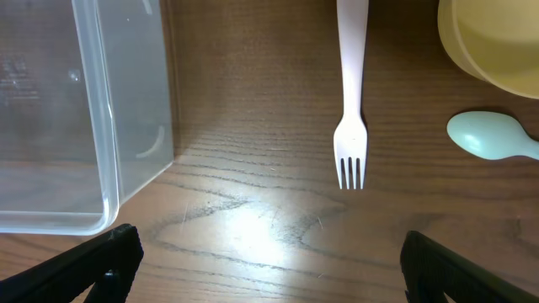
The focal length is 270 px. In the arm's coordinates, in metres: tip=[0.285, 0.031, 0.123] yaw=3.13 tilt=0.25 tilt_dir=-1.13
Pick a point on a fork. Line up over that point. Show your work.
Fork: at (350, 19)
Where the gripper would land: (286, 159)
Gap right in the picture ≈ 0.044 m
Gap up in the picture ≈ 0.106 m
Picture right, in the arm's axes = (cos(yaw), sin(yaw)) = (cos(3.13), sin(3.13)) = (-1.000, 0.012)
Picture up, in the arm's axes = (-sin(yaw), cos(yaw)) = (-0.012, -1.000)
Move = gap right · picture right + gap up · picture up = 0.044 · (-1.000, 0.012) + 0.106 · (-0.012, -1.000) = (-0.045, -0.105) m
Goal = tip + move = (0.285, 0.031) + (-0.045, -0.105) = (0.240, -0.074) m
Length of the move = √((-0.045)² + (-0.105)²) = 0.114 m
Lined up before the move (within 0.02 m)? 0.114 ≥ 0.02, so no
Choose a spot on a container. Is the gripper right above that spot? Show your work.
Container: at (87, 130)
Where the gripper would land: (286, 159)
Gap right in the picture ≈ -0.180 m
Gap up in the picture ≈ 0.021 m
Picture right, in the arm's axes = (cos(yaw), sin(yaw)) = (cos(3.13), sin(3.13)) = (-1.000, 0.012)
Picture up, in the arm's axes = (-sin(yaw), cos(yaw)) = (-0.012, -1.000)
Move = gap right · picture right + gap up · picture up = -0.180 · (-1.000, 0.012) + 0.021 · (-0.012, -1.000) = (0.180, -0.023) m
Goal = tip + move = (0.285, 0.031) + (0.180, -0.023) = (0.465, 0.008) m
Length of the move = √(0.180² + (-0.023)²) = 0.181 m
Lined up (within 0.02 m)? 0.181 ≥ 0.02, so no
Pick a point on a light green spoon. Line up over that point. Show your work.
Light green spoon: at (487, 133)
Where the gripper would land: (286, 159)
Gap right in the picture ≈ 0.145 m
Gap up in the picture ≈ 0.028 m
Picture right, in the arm's axes = (cos(yaw), sin(yaw)) = (cos(3.13), sin(3.13)) = (-1.000, 0.012)
Picture up, in the arm's axes = (-sin(yaw), cos(yaw)) = (-0.012, -1.000)
Move = gap right · picture right + gap up · picture up = 0.145 · (-1.000, 0.012) + 0.028 · (-0.012, -1.000) = (-0.145, -0.026) m
Goal = tip + move = (0.285, 0.031) + (-0.145, -0.026) = (0.140, 0.005) m
Length of the move = √((-0.145)² + (-0.026)²) = 0.147 m
Lined up before the move (within 0.02 m)? 0.147 ≥ 0.02, so no
